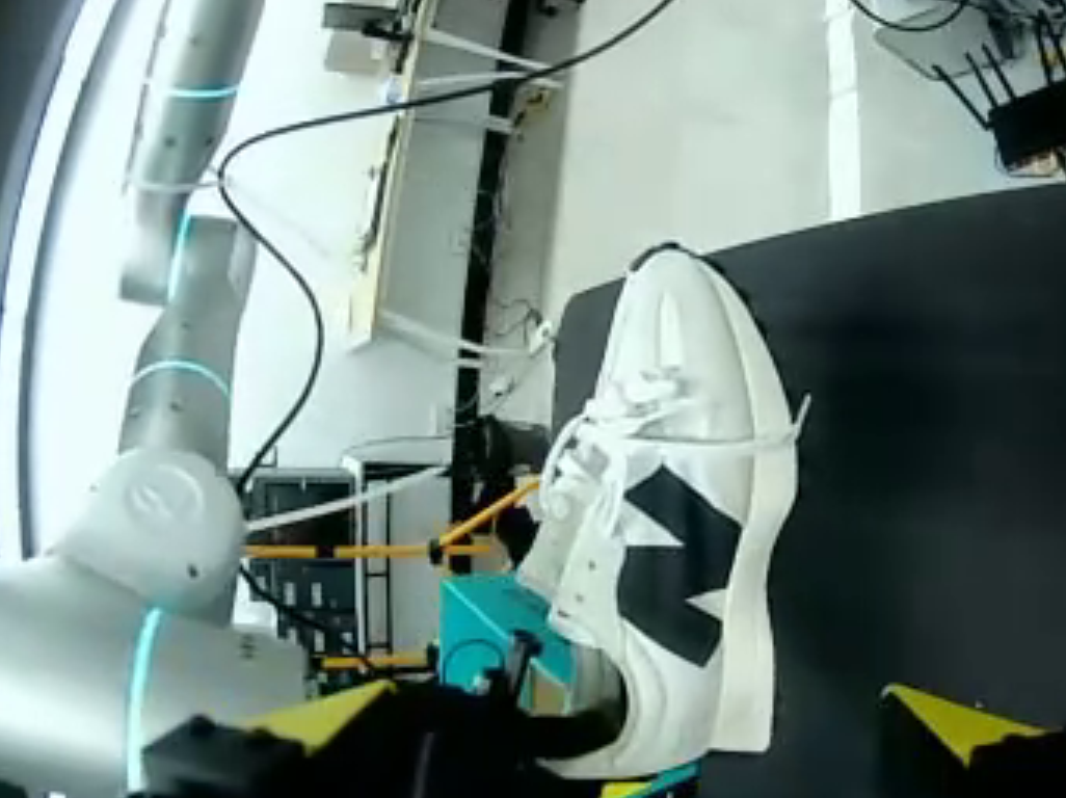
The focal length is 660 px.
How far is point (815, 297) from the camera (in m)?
0.525
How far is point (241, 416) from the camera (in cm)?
278.3
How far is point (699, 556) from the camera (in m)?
0.313
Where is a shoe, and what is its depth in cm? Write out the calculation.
Location: (665, 497)
Opposite edges: (537, 503), (779, 528)
Size in the image = √((779 - 537)² + (528 - 503)²) = 243 px
Real size ≈ 12.5 cm
Distance = focal length · real size / size in the image = 660 · 12.5 / 243 = 34.0 cm
